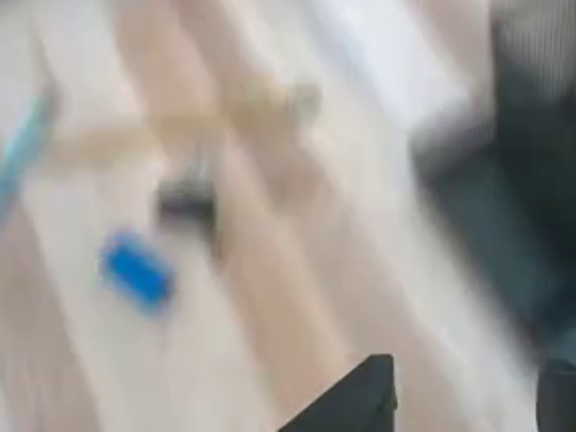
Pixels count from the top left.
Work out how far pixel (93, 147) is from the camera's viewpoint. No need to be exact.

43 centimeters or so.

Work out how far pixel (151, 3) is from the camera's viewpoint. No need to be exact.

46 centimeters or so.

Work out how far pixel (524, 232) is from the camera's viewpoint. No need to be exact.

32 centimeters or so.

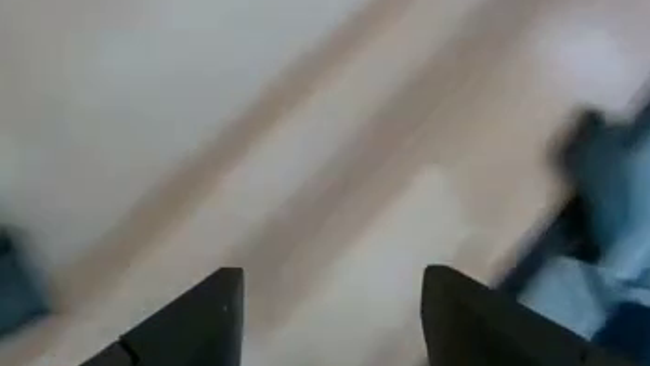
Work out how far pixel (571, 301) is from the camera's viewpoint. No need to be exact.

23 centimeters or so.

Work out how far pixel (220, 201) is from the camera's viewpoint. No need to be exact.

14 centimeters or so.

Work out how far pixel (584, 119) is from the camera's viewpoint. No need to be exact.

21 centimeters or so.

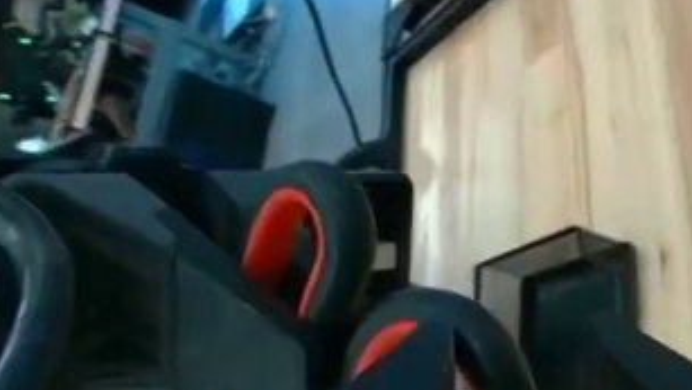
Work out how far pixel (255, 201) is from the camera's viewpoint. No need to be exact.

17 centimeters or so.

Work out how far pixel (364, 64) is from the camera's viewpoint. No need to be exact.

308 centimeters or so.

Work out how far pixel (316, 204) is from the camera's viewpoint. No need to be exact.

15 centimeters or so.

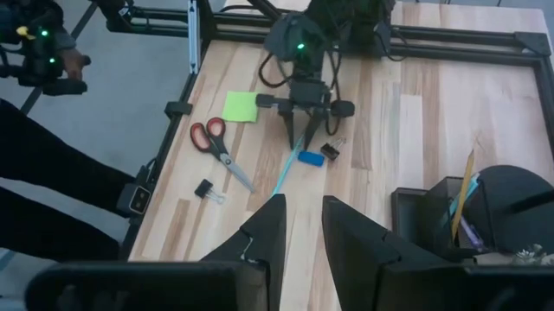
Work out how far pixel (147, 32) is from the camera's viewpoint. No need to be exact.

71 centimeters or so.

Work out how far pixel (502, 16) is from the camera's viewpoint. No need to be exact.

65 centimeters or so.

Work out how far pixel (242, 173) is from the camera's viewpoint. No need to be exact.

54 centimeters or so.

